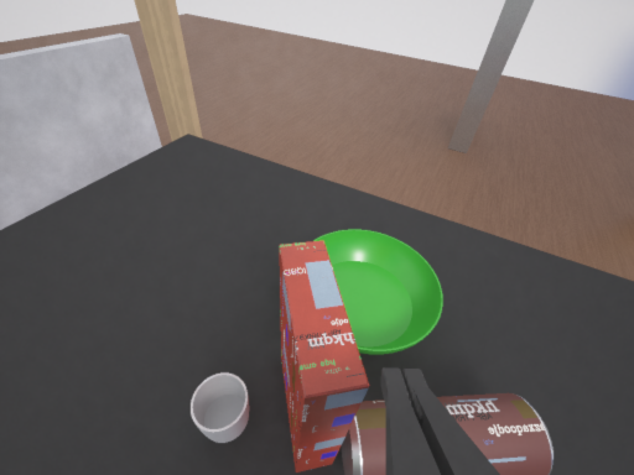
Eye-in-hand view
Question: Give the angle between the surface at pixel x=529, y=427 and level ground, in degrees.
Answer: 5 degrees

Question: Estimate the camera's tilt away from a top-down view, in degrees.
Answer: 47 degrees

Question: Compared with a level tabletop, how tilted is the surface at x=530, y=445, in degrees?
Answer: 27 degrees

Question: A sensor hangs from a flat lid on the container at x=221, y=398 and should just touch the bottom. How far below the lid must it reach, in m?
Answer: 0.034 m

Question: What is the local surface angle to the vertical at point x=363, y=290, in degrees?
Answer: 90 degrees

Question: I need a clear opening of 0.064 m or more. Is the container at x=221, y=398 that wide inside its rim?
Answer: nope

